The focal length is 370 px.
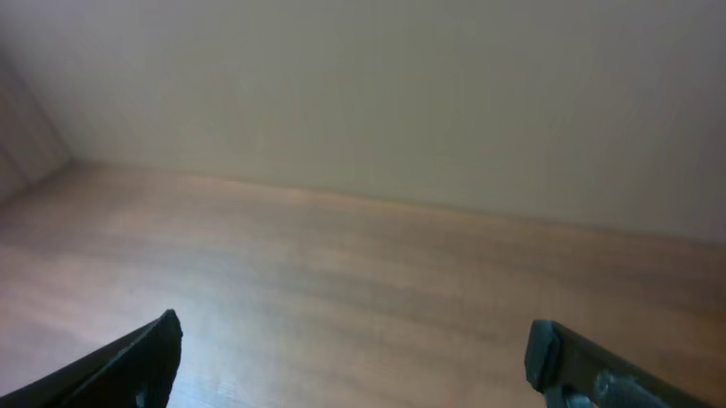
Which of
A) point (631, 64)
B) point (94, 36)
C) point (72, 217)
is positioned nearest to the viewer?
point (631, 64)

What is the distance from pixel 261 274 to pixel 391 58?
1.211 ft

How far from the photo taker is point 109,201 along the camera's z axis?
0.756 metres

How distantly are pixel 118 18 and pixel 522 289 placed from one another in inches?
30.36

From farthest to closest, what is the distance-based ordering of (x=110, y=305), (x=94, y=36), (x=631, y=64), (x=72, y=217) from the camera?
(x=72, y=217)
(x=94, y=36)
(x=110, y=305)
(x=631, y=64)

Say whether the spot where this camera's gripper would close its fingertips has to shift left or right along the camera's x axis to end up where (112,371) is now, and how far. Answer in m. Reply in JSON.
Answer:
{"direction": "left", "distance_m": 0.046}

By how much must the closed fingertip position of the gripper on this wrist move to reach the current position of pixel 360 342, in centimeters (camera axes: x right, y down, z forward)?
(0.1, 13.9, 36.1)

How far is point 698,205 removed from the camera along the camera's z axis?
1.625 feet

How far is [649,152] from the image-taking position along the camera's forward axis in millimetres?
474

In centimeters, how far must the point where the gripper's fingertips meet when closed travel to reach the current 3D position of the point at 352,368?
37.3

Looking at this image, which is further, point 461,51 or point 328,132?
point 328,132

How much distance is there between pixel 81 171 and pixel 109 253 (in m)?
0.366

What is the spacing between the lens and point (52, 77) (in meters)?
0.766

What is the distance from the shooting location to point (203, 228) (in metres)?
0.657

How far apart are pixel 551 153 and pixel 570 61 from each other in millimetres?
129

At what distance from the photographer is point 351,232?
61.0 cm

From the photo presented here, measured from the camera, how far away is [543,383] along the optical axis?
90 millimetres

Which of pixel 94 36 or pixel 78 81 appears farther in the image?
pixel 78 81

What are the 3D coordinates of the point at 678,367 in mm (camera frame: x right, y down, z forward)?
(346, 178, 395)

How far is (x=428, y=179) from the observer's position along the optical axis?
24.27 inches

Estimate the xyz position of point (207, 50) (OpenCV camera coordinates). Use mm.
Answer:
(-249, -251, 599)

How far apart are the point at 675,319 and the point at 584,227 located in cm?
16.7

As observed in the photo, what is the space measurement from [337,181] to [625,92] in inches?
17.63

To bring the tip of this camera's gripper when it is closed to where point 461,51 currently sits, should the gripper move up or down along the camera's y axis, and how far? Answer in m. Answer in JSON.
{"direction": "up", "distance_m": 0.231}

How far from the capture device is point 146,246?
63.4 centimetres

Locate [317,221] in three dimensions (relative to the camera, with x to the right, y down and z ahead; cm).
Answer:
(-7.3, 3.2, 64.2)
